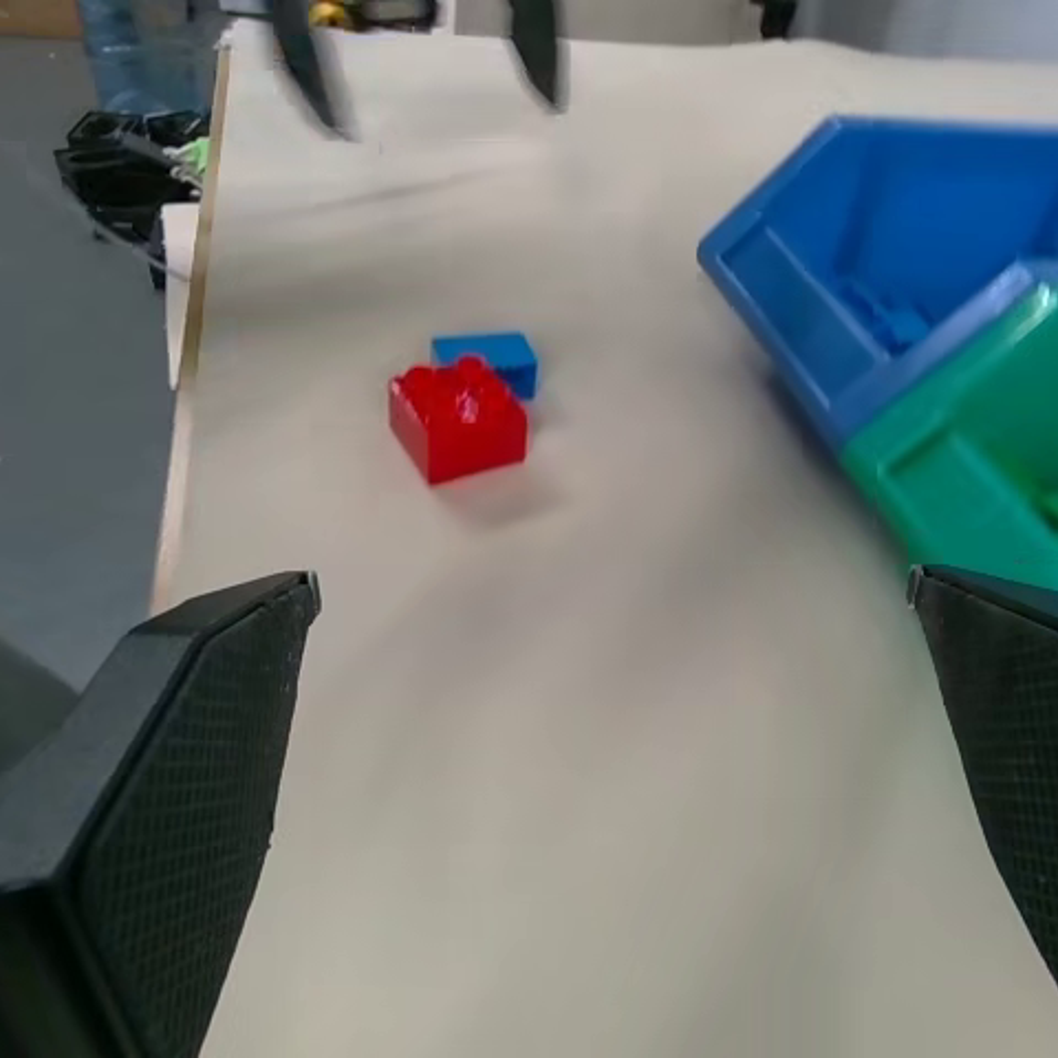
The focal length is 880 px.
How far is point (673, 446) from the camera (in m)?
0.286
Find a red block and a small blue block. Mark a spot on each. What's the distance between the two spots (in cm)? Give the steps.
Red block: at (455, 417), depth ≈ 25.1 cm
Small blue block: at (510, 353), depth ≈ 28.6 cm
Difference across the image ≈ 2.8 cm
Depth difference = 28.6 - 25.1 = 3.5 cm
Total distance = sqrt(difference across the image^2 + depth difference^2) = sqrt(2.8^2 + 3.5^2) = 4.5 cm
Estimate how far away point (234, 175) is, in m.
0.404
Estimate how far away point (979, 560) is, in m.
0.209
